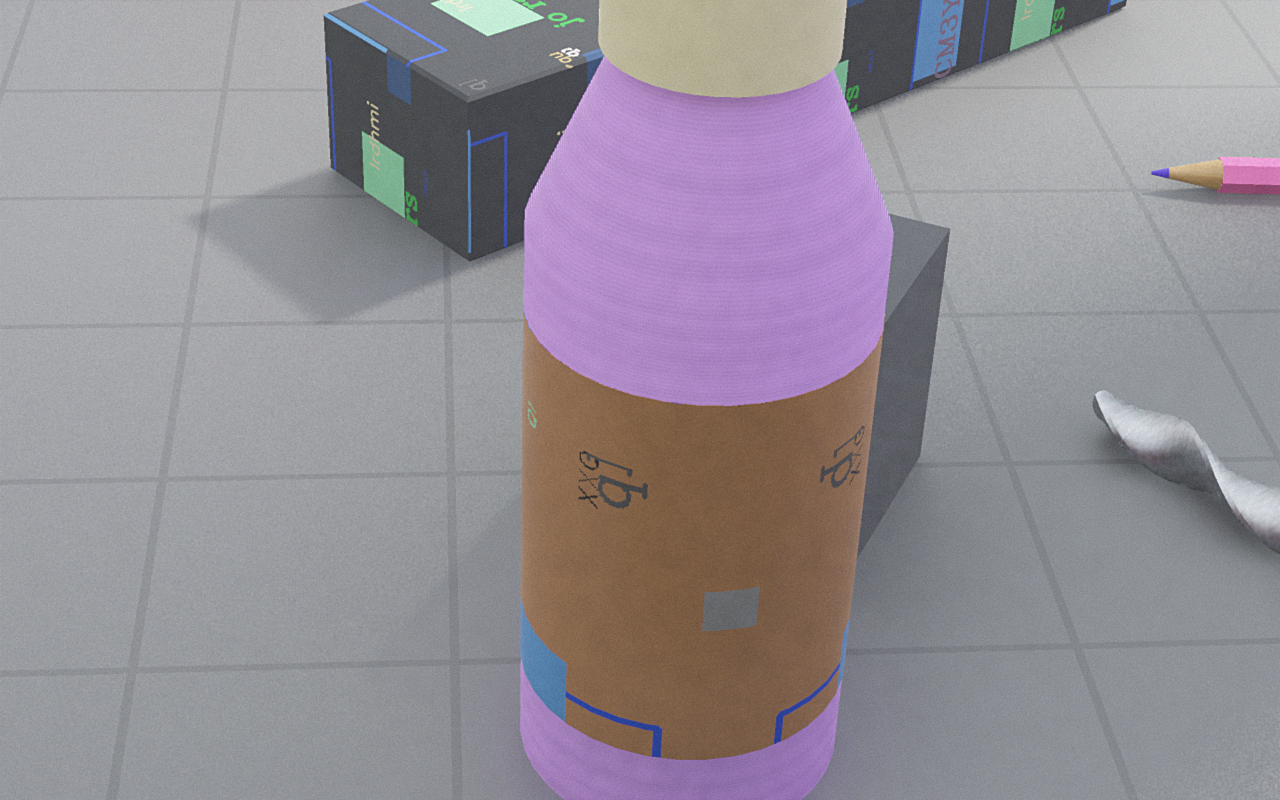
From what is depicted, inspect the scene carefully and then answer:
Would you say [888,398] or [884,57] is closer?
[888,398]

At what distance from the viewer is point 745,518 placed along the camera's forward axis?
28.6 centimetres

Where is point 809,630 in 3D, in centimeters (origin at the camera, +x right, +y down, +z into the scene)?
(2.3, 3.1, 30.4)

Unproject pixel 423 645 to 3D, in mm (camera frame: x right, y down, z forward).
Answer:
(-34, 39, 350)

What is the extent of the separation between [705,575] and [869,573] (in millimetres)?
84

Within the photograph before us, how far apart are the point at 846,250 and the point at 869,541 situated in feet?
0.365

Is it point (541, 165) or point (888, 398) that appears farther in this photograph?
point (541, 165)

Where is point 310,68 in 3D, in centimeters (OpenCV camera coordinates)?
(-7.6, -7.7, 51.5)

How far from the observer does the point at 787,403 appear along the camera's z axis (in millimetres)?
278

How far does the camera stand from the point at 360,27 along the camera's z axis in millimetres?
449

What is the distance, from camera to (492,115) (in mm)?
431

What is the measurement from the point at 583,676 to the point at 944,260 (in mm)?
108

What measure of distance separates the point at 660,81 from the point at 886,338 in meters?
0.098

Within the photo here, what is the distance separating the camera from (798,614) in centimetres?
30.0

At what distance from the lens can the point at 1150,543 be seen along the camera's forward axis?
1.241 ft

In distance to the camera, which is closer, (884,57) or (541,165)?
(541,165)

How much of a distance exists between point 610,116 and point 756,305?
0.095 feet

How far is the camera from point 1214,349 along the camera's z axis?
430 millimetres

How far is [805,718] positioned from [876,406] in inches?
2.43

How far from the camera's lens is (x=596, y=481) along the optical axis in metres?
0.287

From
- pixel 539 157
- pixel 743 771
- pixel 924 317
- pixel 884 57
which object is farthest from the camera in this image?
pixel 884 57

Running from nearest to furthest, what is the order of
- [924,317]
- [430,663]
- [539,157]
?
[430,663]
[924,317]
[539,157]

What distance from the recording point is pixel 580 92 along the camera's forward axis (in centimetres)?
44.4
